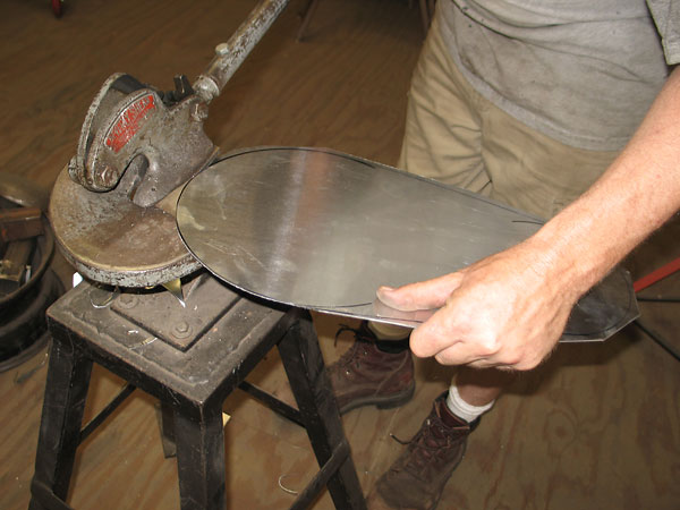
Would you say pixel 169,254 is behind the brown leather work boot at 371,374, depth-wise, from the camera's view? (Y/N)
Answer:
N
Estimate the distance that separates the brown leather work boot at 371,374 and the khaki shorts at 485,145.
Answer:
Measured in 3D, the distance from the brown leather work boot at 371,374 to the khaki shorts at 485,145 is 2.1 feet.
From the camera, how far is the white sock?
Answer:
The distance from the camera to the white sock is 5.3 feet.
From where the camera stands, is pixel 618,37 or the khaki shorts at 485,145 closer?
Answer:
Of pixel 618,37 and the khaki shorts at 485,145, the lower depth value goes to pixel 618,37.
